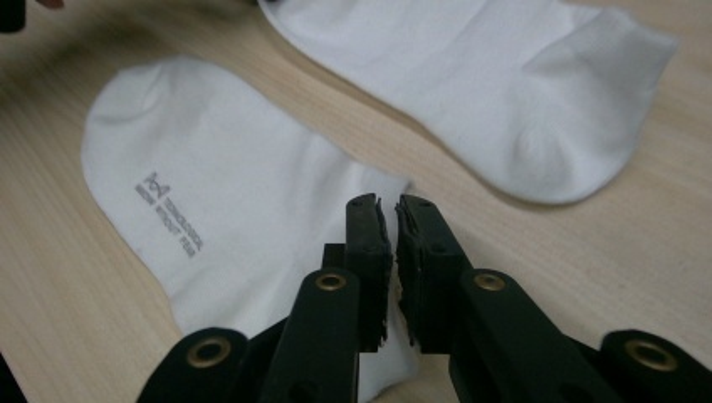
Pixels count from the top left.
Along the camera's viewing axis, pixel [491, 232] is twelve centimetres out.
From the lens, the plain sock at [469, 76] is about fifteen centimetres away.
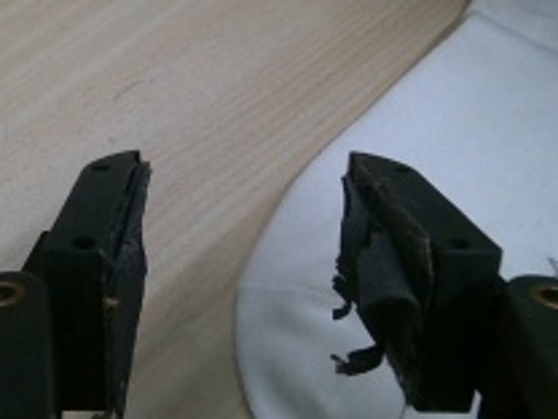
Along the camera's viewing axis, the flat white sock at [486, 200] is sixteen centimetres out.
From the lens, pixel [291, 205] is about fourteen centimetres away.
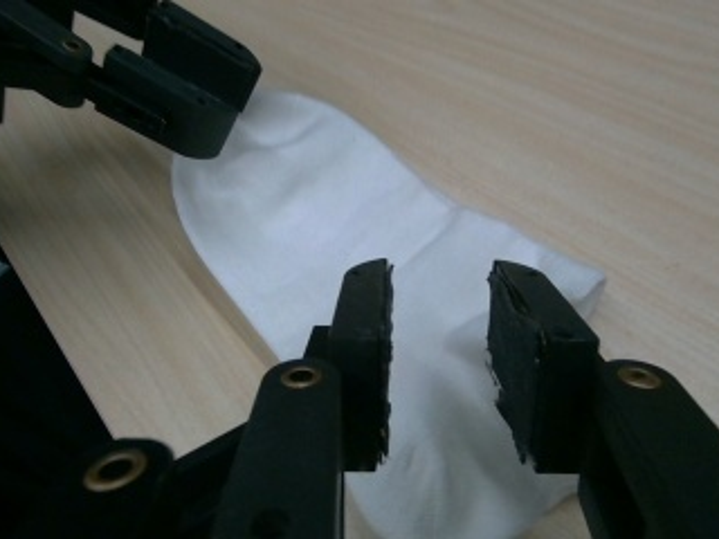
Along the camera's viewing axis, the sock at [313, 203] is nineteen centimetres out.
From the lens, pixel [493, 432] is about thirteen centimetres away.
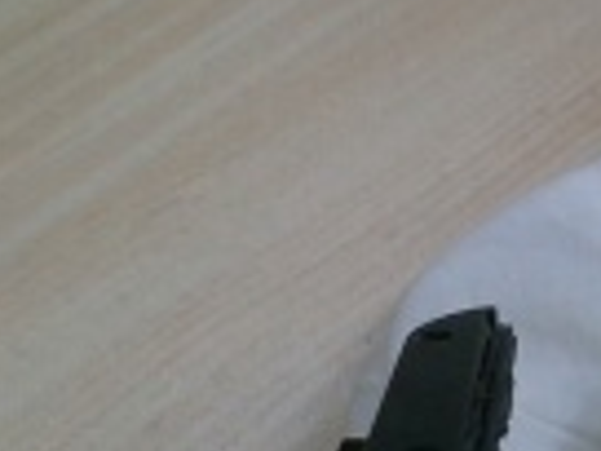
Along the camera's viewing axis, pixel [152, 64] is eighteen centimetres out.
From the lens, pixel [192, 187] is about seventeen centimetres away.
